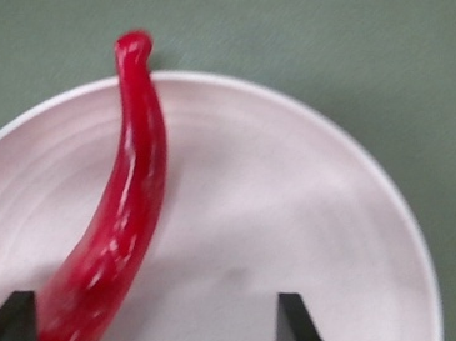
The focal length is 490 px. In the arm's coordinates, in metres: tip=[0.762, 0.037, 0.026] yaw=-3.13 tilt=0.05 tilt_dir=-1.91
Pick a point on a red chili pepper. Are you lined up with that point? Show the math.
Red chili pepper: pixel (81, 295)
Spot straight below the gripper: (160, 278)
Gap right in the image ≈ -0.026 m
Gap up in the image ≈ 0.004 m
Image right, in the arm's axes = (cos(yaw), sin(yaw)) = (cos(-3.13), sin(-3.13)) = (-1.000, -0.012)
Image up, in the arm's axes = (-sin(yaw), cos(yaw)) = (0.012, -1.000)
Move = gap right · image right + gap up · image up = -0.026 · (-1.000, -0.012) + 0.004 · (0.012, -1.000) = (0.026, -0.004) m
New position = tip + move = (0.762, 0.037) + (0.026, -0.004) = (0.788, 0.033) m
Distance to move = √(0.026² + (-0.004)²) = 0.026 m
Lined up (within 0.02 m)? 0.026 ≥ 0.02, so no
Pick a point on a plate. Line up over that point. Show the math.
Plate: pixel (279, 204)
Spot straight below the gripper: (160, 278)
Gap right in the image ≈ 0.047 m
Gap up in the image ≈ 0.029 m
Image right, in the arm's axes = (cos(yaw), sin(yaw)) = (cos(-3.13), sin(-3.13)) = (-1.000, -0.012)
Image up, in the arm's axes = (-sin(yaw), cos(yaw)) = (0.012, -1.000)
Move = gap right · image right + gap up · image up = 0.047 · (-1.000, -0.012) + 0.029 · (0.012, -1.000) = (-0.047, -0.030) m
New position = tip + move = (0.762, 0.037) + (-0.047, -0.030) = (0.715, 0.007) m
Distance to move = √((-0.047)² + (-0.030)²) = 0.056 m
Lined up already (within 0.02 m)? 0.056 ≥ 0.02, so no
